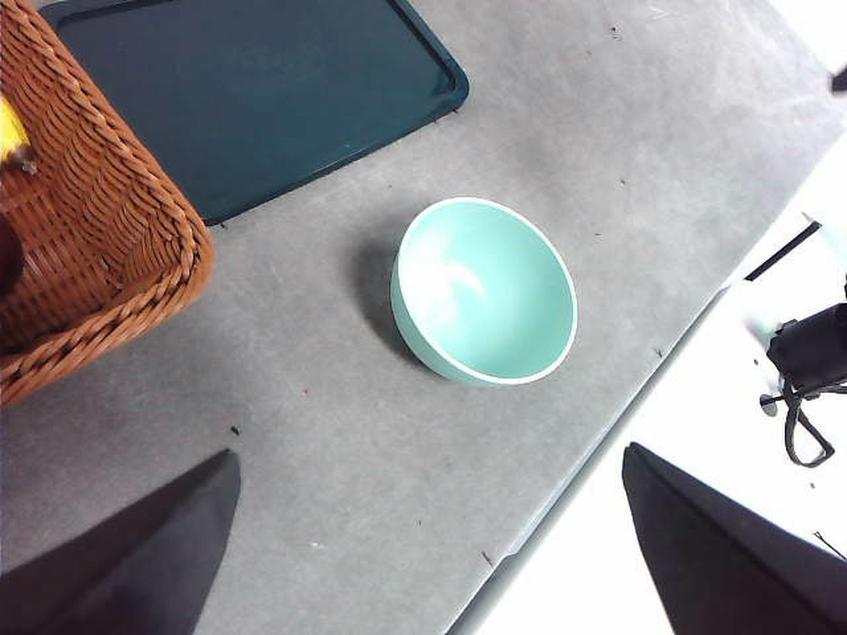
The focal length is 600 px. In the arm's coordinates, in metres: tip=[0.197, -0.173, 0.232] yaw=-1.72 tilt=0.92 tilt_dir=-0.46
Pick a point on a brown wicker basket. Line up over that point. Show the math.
Brown wicker basket: at (115, 244)
Where the gripper would land: (279, 573)
Error right in the image ≈ -0.103 m
Error up in the image ≈ 0.145 m
Image right, in the arm's axes = (cos(yaw), sin(yaw)) = (cos(-1.72), sin(-1.72)) = (-0.149, -0.989)
Image up, in the arm's axes = (-sin(yaw), cos(yaw)) = (0.989, -0.149)
Move = error right × image right + error up × image up = -0.103 × (-0.149, -0.989) + 0.145 × (0.989, -0.149) = (0.159, 0.080) m
New position = tip + move = (0.197, -0.173) + (0.159, 0.080) = (0.356, -0.093) m
Length of the move = √(0.159² + 0.080²) = 0.178 m
Lined up before moving (within 0.02 m)? 0.178 ≥ 0.02, so no
